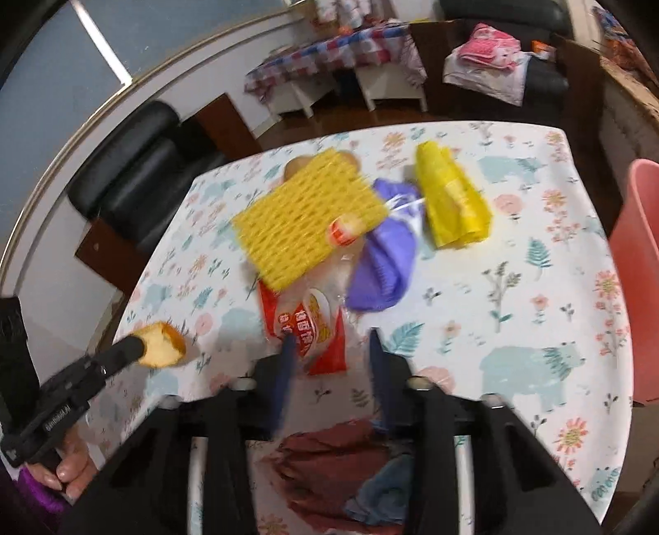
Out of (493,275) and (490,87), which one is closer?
(493,275)

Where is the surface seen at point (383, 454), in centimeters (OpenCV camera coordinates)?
(1.9, 6.6, 7.3)

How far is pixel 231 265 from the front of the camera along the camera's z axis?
223mm

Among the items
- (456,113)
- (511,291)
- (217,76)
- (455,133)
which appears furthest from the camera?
(217,76)

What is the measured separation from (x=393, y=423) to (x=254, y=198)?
265mm

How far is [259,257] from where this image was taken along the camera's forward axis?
0.14m

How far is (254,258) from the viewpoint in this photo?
0.447 feet

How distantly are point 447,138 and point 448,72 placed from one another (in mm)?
1038

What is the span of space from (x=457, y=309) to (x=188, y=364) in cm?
20.6

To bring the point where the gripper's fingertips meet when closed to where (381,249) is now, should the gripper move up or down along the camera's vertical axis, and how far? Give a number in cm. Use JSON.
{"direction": "up", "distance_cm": 4.9}

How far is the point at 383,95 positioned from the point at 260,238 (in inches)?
60.34

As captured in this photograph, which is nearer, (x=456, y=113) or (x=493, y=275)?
(x=493, y=275)

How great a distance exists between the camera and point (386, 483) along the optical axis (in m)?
0.06

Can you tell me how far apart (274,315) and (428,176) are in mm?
140

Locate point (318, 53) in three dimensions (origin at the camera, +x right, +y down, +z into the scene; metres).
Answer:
(-0.068, -1.261, 1.061)

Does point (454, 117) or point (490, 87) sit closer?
point (490, 87)

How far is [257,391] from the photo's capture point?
0.253 feet

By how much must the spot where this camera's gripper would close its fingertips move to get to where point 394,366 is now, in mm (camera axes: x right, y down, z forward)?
(23, -1, -41)

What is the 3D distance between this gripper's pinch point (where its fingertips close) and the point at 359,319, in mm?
29

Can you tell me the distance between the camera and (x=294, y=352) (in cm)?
10.3

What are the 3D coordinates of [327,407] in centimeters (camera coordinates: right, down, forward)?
(-0.2, 7.7, 12.9)

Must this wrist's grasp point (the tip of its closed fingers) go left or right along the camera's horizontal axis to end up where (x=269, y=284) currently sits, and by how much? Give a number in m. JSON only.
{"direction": "left", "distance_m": 0.034}

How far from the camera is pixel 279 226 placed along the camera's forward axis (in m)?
0.14

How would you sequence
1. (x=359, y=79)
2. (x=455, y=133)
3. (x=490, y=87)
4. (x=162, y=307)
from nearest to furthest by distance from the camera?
1. (x=455, y=133)
2. (x=162, y=307)
3. (x=490, y=87)
4. (x=359, y=79)

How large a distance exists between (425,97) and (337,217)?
134.9 cm

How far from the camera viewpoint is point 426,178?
0.535 feet

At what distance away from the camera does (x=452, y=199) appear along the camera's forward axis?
145 mm
